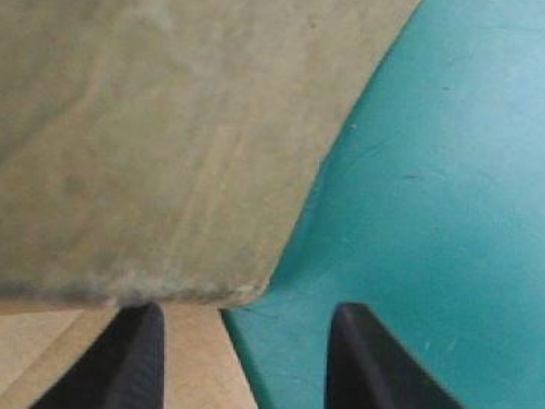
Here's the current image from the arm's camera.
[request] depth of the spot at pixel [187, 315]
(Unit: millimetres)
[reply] 222 mm
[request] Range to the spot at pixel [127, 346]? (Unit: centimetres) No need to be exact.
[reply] 10 cm
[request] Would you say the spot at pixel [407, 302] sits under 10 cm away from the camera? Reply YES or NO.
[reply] NO
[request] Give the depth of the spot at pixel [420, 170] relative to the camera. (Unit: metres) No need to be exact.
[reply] 0.21 m
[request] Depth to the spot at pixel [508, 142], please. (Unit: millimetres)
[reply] 207 mm
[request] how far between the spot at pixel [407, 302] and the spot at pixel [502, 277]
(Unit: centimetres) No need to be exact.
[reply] 3 cm
